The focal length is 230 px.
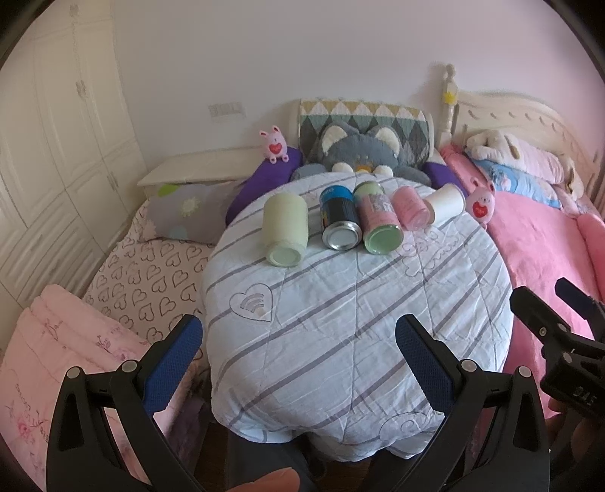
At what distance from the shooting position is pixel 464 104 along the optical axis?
2.776ft

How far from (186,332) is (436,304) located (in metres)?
0.33

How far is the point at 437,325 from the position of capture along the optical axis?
26.9cm

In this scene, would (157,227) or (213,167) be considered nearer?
(157,227)

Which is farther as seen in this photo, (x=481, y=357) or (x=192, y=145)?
(x=192, y=145)

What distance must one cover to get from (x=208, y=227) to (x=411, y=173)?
0.96 m

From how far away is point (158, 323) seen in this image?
779 mm

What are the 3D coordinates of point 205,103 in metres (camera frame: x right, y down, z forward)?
(-0.607, -0.959, 1.234)

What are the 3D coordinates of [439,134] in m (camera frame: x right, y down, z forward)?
(0.805, -0.644, 1.022)

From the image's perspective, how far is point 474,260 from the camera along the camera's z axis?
0.34m

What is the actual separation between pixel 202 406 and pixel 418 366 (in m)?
0.81

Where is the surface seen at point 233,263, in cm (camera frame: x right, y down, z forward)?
(-10.8, 2.4, 38.3)

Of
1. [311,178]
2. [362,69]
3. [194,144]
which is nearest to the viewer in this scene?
[311,178]

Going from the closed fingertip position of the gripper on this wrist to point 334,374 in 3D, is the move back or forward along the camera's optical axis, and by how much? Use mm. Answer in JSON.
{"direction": "forward", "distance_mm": 114}

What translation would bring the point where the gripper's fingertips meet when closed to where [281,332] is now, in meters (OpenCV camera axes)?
(-0.021, 0.073, 0.160)

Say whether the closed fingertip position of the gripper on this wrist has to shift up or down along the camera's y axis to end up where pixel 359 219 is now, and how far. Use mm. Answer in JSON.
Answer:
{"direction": "up", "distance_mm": 85}

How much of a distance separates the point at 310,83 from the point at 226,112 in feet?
1.89

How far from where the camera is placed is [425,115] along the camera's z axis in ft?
3.10

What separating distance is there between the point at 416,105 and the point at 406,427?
139.2 cm

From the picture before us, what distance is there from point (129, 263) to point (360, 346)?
49.19 inches

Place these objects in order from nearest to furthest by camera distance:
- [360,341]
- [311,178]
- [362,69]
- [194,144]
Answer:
[360,341] < [311,178] < [362,69] < [194,144]

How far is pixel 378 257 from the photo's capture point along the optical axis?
0.37 m

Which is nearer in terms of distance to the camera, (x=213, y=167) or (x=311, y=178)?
(x=311, y=178)

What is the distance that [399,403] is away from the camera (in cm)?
20.7

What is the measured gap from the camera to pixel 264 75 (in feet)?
3.48

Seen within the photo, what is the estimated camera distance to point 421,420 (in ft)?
0.63

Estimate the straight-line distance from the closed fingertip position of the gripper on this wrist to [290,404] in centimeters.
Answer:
17.5
